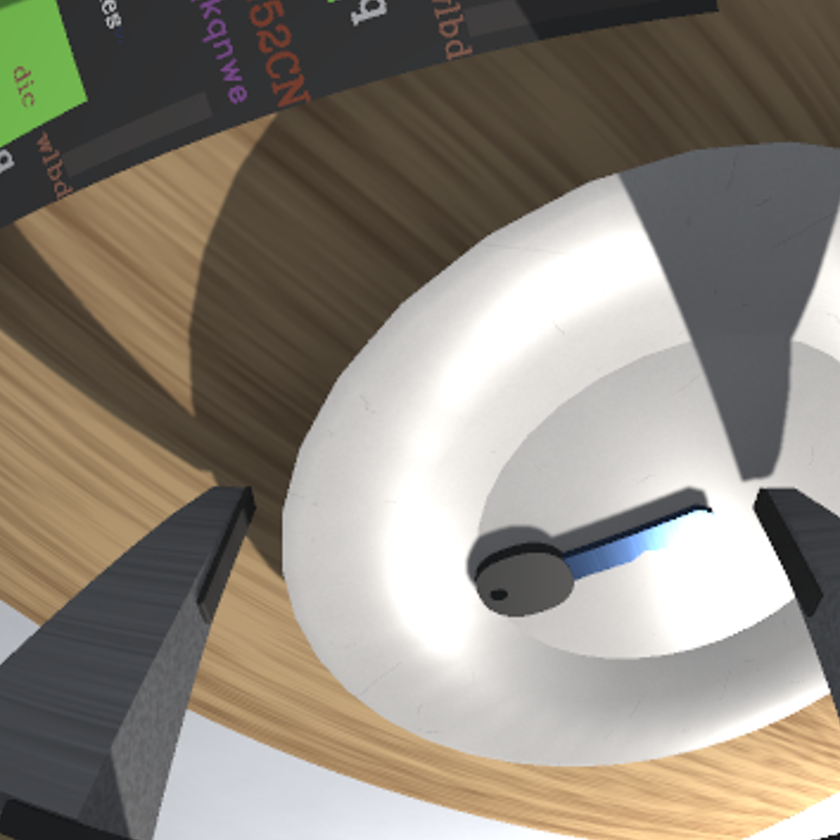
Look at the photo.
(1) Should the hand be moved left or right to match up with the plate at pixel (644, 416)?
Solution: The plate at pixel (644, 416)? right.
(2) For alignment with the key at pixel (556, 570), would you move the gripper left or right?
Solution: I'd say right.
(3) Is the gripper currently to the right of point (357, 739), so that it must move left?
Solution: yes
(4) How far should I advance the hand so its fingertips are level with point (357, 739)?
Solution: Around 0.6 cm forward.
